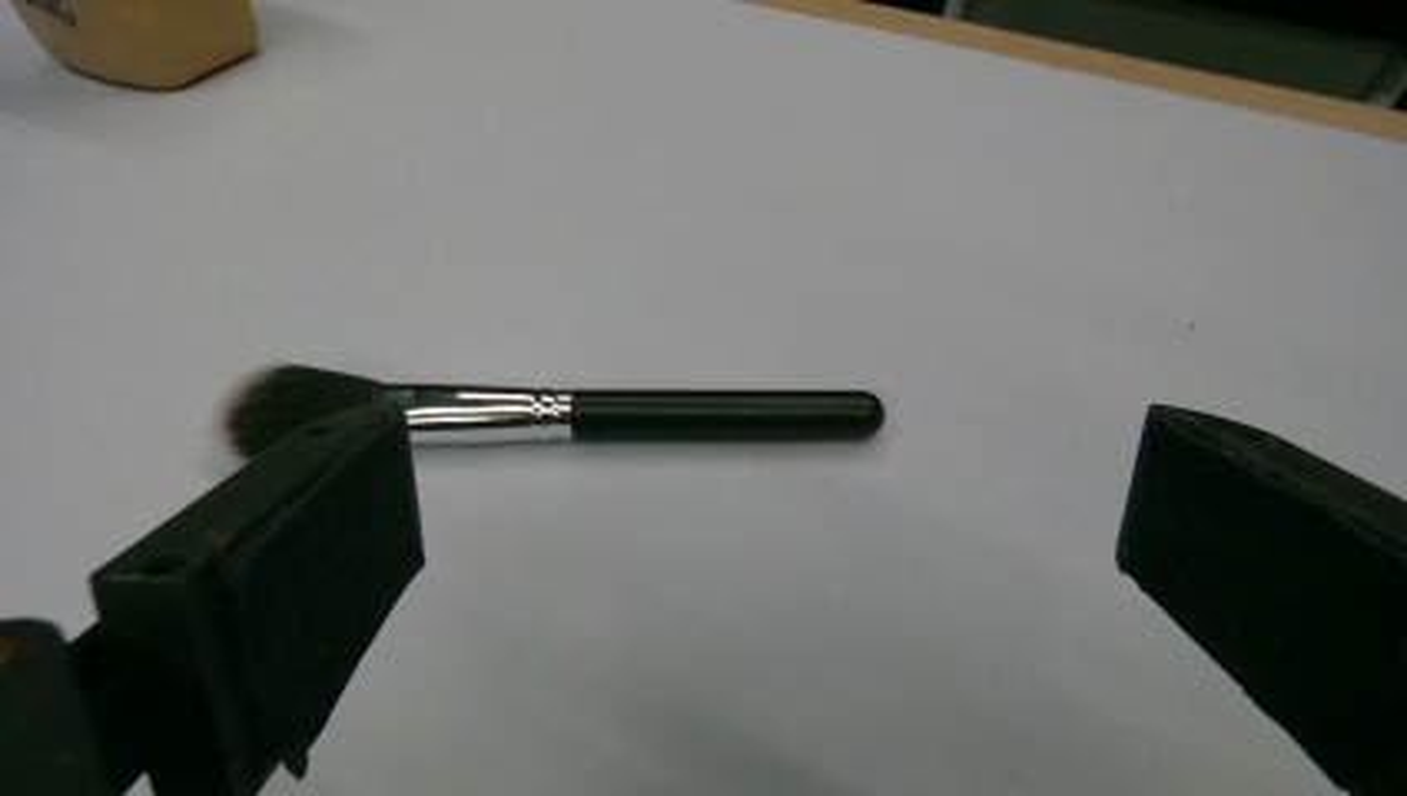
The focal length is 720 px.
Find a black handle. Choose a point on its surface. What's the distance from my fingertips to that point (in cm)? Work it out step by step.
Where the fingertips would meet: pixel (759, 439), depth ≈ 11.2 cm
Black handle: pixel (618, 416), depth ≈ 16.6 cm
Forward = object depth − fingertip depth = 16.6 − 11.2 = 5.4 cm
Right of the fingertips ≈ -2.8 cm
Down from the fingertips ≈ -0.2 cm
Total distance = √(forward² + right² + down²) = √(5.4² + (-2.8)² + (-0.2)²) = 6.1 cm
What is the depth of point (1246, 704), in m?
0.138
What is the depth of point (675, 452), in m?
0.174
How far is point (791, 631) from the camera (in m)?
0.144
